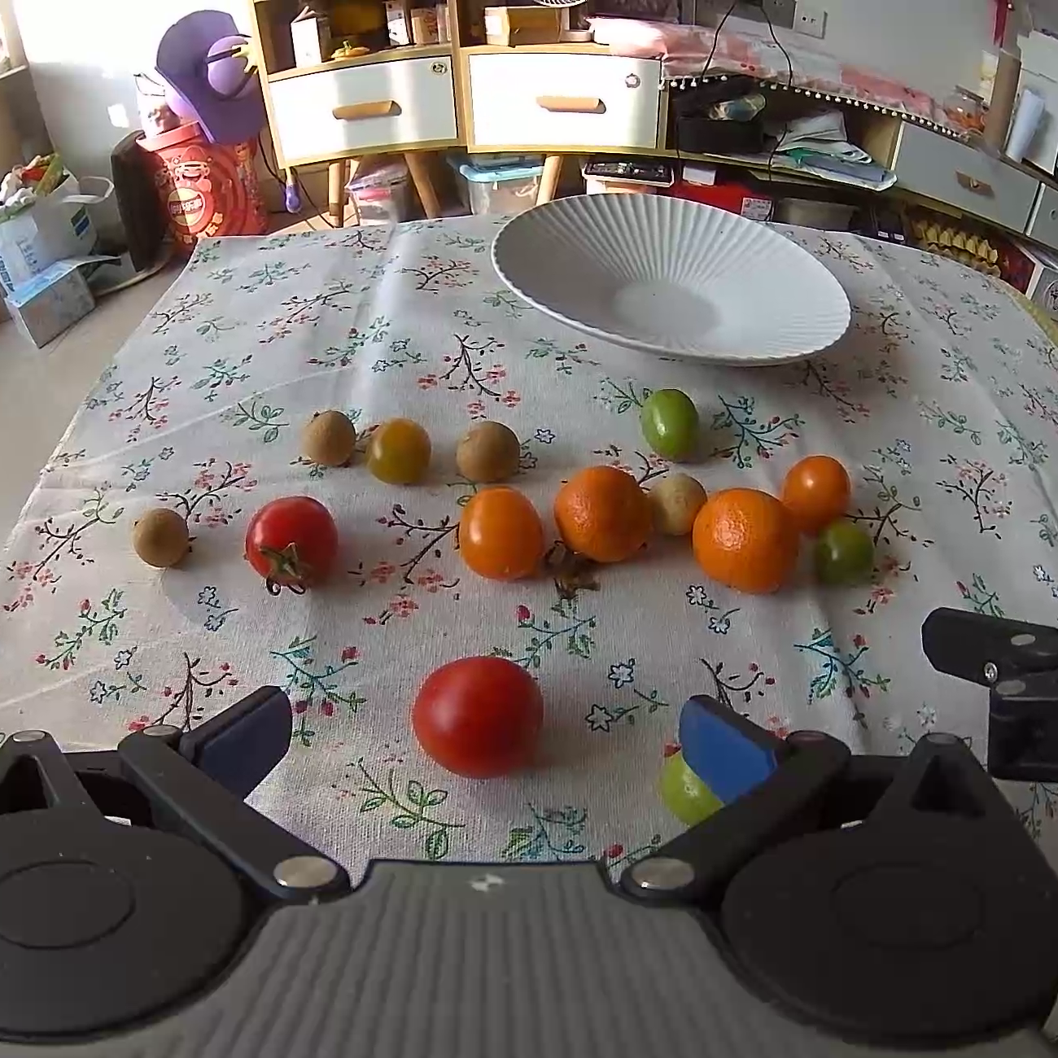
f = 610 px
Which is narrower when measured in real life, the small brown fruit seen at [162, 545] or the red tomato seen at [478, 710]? small brown fruit
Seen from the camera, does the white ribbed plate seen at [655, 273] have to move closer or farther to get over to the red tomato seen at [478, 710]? closer
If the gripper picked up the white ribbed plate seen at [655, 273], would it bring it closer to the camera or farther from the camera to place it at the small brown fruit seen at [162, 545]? closer
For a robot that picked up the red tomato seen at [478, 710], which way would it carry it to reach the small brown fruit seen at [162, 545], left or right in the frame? left
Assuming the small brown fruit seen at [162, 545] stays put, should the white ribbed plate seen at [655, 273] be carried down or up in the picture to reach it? down
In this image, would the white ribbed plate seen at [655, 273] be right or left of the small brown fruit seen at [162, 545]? right
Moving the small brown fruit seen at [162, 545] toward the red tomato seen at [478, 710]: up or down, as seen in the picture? down
